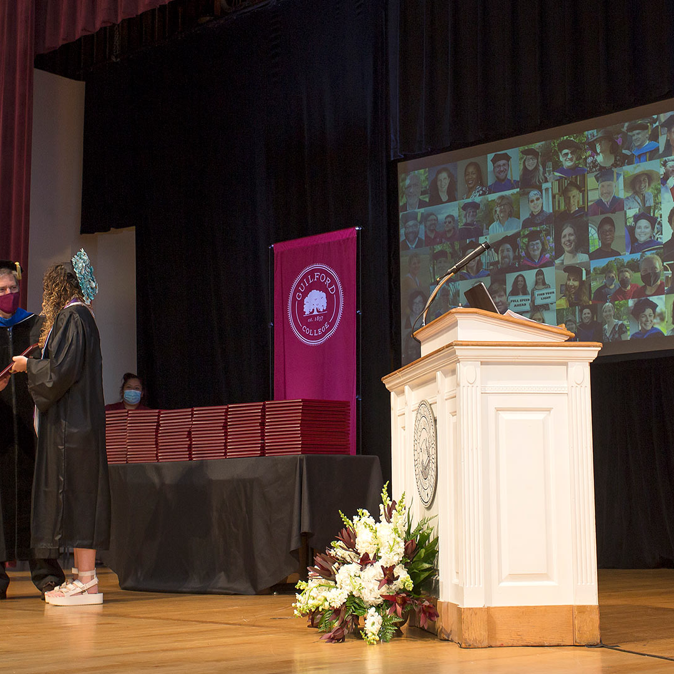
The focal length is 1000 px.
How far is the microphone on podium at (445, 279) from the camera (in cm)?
316.2
